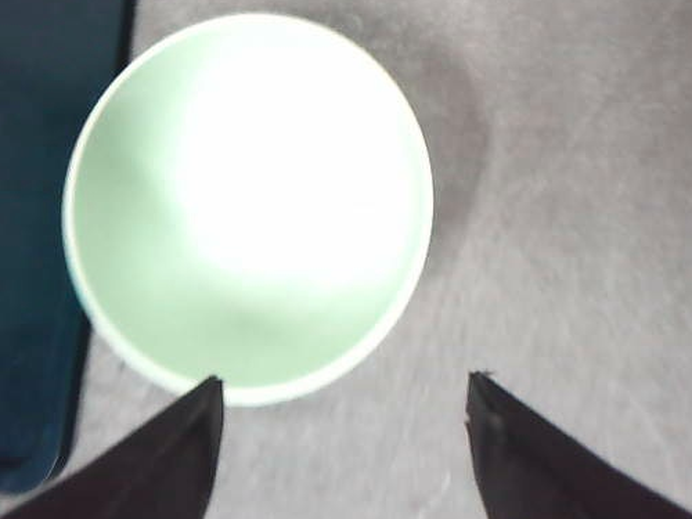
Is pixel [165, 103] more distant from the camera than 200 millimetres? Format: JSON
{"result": true}
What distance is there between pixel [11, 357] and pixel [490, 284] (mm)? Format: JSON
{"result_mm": 220}
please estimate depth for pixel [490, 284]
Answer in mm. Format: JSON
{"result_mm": 259}
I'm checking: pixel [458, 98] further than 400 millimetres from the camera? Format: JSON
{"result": false}
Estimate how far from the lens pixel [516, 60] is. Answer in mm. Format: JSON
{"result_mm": 261}
